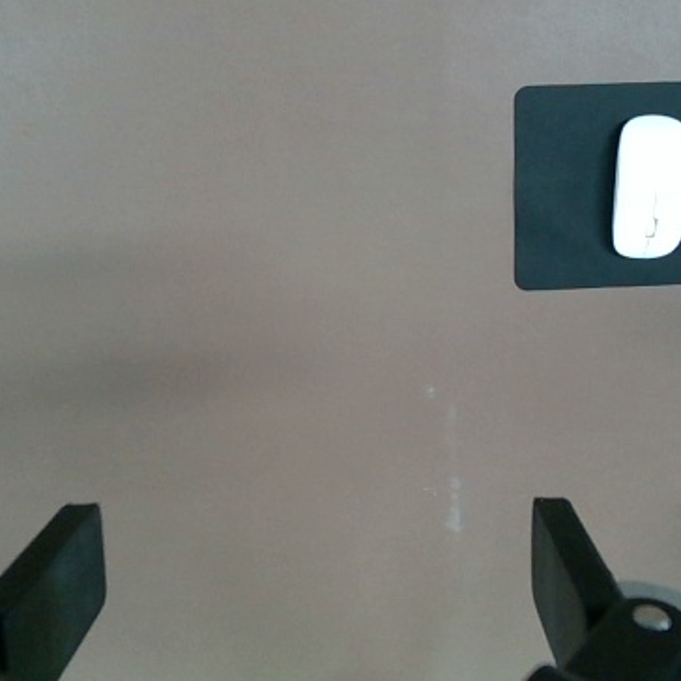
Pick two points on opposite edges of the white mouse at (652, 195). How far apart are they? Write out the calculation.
Physical span ≈ 11.1 cm
Edges: (648, 256), (658, 115)
Span in the image = √((658 - 648)² + (256 - 115)²) = 141 px
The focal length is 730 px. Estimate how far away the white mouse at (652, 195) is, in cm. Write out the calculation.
Distance from the camera = focal length · physical span / span in the image = 730 · 11.1 / 141 = 57.5 cm
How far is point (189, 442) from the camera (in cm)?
60.3
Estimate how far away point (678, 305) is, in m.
0.594
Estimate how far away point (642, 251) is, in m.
0.573
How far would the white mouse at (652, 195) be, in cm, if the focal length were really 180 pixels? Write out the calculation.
Distance from the camera = focal length · physical span / span in the image = 180 · 11.1 / 141 = 14.2 cm
